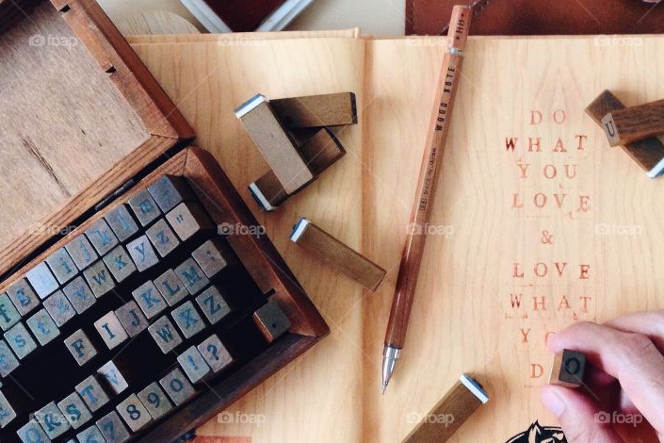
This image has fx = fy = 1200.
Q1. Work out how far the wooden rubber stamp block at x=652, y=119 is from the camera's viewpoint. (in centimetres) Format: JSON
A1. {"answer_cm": 41.8}

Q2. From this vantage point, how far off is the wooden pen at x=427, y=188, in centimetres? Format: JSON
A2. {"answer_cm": 42.4}

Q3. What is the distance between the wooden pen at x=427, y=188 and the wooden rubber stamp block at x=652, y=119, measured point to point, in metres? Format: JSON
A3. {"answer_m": 0.082}

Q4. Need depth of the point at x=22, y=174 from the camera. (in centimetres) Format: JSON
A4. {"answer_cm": 41.2}

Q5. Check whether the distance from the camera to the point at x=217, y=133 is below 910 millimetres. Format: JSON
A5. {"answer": true}

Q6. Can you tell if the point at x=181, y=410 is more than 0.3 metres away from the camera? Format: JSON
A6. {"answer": true}

